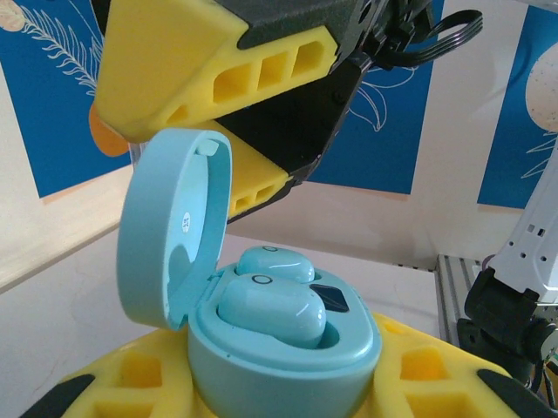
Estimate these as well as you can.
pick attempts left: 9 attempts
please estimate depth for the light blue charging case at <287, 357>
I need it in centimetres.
5.5 cm
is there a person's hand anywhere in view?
no, just robot parts
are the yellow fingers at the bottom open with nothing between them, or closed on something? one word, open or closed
closed
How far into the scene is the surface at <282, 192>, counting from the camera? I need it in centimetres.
16.3 cm
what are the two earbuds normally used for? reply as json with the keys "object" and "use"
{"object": "earbuds", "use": "listening to audio"}
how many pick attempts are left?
there are 9 attempts left.
